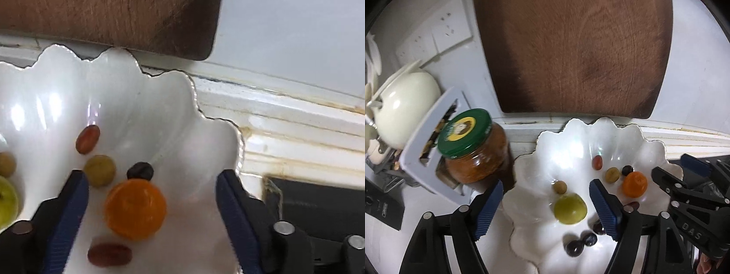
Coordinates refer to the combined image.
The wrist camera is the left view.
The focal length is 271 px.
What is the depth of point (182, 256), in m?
0.167
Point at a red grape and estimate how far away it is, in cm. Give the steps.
Location: (87, 139)
Opposite edges: (79, 153), (96, 125)
Size in the image = √((96 - 79)² + (153 - 125)²) = 33 px
Real size ≈ 3.0 cm
Depth = focal length · real size / size in the image = 271 · 3.0 / 33 = 24.6 cm
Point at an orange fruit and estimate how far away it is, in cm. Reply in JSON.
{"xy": [135, 209], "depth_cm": 17.1}
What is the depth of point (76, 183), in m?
0.099
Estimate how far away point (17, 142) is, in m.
0.234
